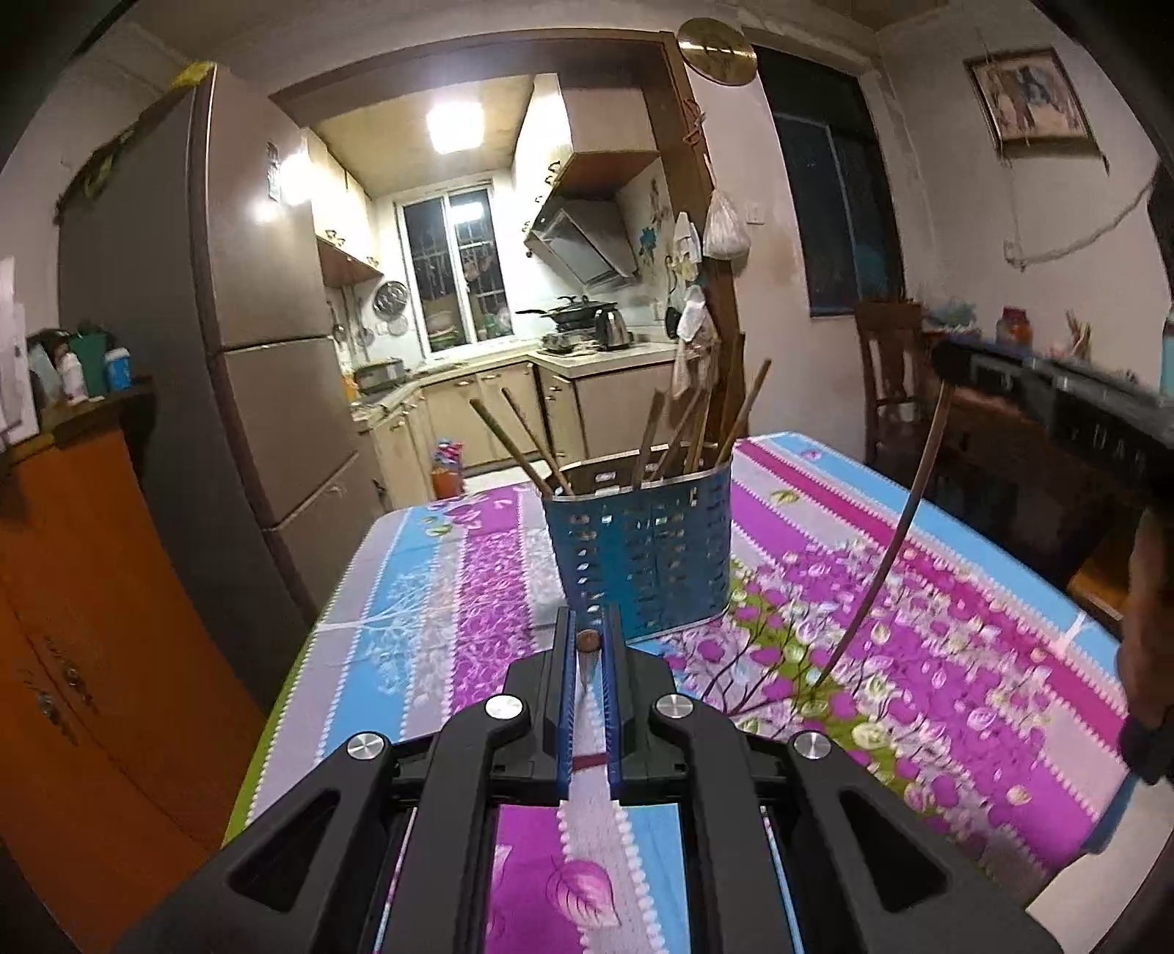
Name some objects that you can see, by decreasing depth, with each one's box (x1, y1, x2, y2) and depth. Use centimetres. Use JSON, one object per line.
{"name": "range hood", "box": [526, 200, 636, 292], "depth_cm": 218.6}
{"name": "electric kettle", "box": [595, 305, 632, 350], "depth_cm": 204.1}
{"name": "wooden chair", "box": [855, 302, 933, 482], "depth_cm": 163.2}
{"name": "white plastic bag", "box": [671, 285, 718, 401], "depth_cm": 153.1}
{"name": "white plastic bag", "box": [703, 189, 751, 261], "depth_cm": 128.3}
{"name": "blue plastic basket", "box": [544, 451, 731, 642], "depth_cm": 34.2}

